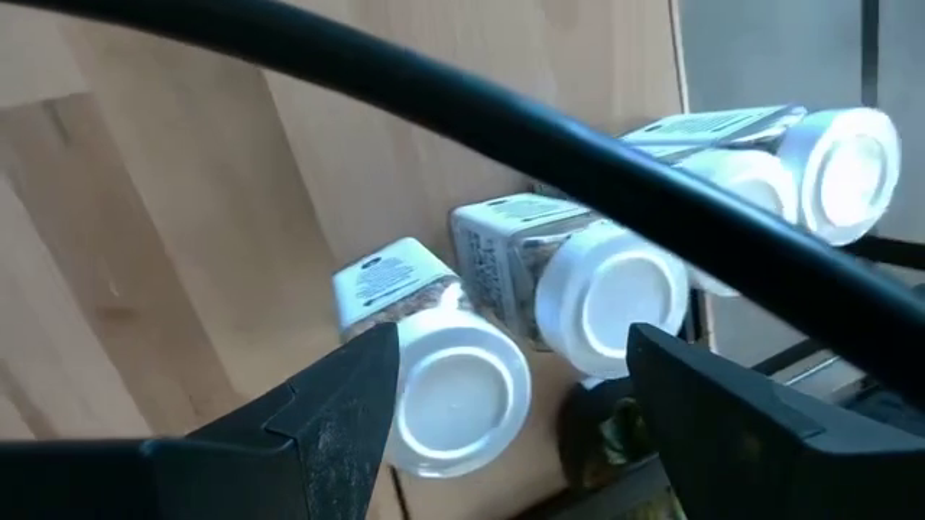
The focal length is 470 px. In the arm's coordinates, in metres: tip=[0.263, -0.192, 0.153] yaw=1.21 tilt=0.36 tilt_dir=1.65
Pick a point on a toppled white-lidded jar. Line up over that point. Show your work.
Toppled white-lidded jar: at (464, 373)
Where the gripper would land: (468, 304)
Error right in the picture ≈ -0.004 m
Error up in the picture ≈ -0.017 m
Picture right, in the arm's axes = (cos(yaw), sin(yaw)) = (cos(1.21), sin(1.21)) = (0.353, 0.936)
Picture up, in the arm's axes = (-sin(yaw), cos(yaw)) = (-0.936, 0.353)
Move = error right × picture right + error up × picture up = -0.004 × (0.353, 0.936) + (-0.017) × (-0.936, 0.353) = (0.015, -0.010) m
New position = tip + move = (0.263, -0.192) + (0.015, -0.010) = (0.278, -0.202) m
Distance to move = √(0.015² + (-0.010)²) = 0.018 m
Lined up before moving (within 0.02 m)? 0.018 < 0.02, so yes
